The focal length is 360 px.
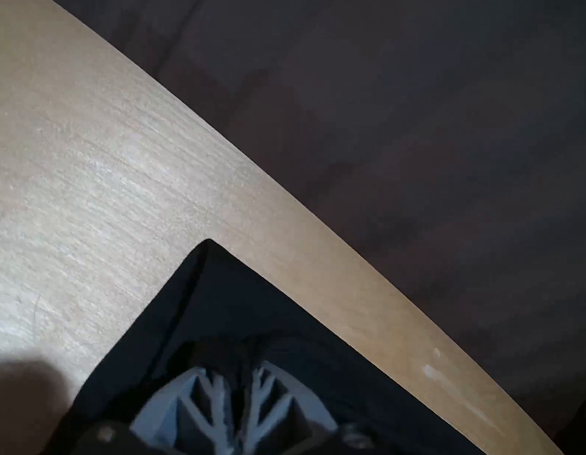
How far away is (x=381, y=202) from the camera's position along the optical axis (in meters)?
0.89

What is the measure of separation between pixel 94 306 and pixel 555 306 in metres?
1.14

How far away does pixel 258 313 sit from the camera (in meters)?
0.17

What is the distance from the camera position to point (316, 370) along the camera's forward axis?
0.563ft

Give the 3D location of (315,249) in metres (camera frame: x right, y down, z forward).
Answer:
(0.016, 0.013, 0.233)

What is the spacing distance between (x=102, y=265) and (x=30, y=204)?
1.48 inches

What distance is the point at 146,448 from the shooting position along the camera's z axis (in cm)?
6.7

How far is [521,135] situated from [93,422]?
0.83 m

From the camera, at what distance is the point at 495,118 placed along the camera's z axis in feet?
2.32

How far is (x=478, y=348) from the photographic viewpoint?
3.691 feet

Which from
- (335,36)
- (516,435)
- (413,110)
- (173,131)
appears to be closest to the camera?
(173,131)

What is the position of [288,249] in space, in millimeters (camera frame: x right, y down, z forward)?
(-1, 12, 216)

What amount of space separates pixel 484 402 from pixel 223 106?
0.73 meters

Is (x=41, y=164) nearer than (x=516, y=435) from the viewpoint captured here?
Yes

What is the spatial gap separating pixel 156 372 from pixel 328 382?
0.291 feet

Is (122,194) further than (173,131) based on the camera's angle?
No

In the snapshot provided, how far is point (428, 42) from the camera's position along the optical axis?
0.65m

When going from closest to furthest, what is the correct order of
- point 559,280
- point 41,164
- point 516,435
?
point 41,164, point 516,435, point 559,280

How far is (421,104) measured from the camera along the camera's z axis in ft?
2.38

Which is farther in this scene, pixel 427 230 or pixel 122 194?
pixel 427 230

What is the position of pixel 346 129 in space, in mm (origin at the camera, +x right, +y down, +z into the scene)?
(116, -209, 790)

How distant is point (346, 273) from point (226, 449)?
0.586 feet

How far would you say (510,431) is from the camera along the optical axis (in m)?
0.31
